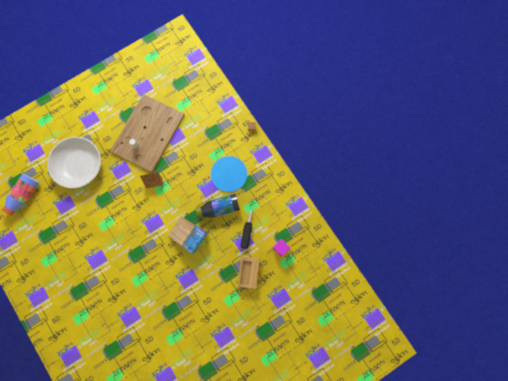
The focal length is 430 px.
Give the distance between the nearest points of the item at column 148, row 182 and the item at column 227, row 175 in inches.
5.2
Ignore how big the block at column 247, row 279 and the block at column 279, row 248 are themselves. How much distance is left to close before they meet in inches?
1.8
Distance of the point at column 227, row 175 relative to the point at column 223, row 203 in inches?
3.7
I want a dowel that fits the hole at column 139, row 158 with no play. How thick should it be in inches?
0.8
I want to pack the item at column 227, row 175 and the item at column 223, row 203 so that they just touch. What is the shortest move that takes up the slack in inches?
0.6
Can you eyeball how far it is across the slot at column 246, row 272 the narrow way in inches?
0.9
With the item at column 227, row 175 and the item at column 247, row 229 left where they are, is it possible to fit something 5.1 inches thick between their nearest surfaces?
No.
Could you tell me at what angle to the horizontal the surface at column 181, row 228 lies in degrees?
45
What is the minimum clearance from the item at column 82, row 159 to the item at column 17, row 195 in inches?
1.6
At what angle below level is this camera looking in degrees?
79
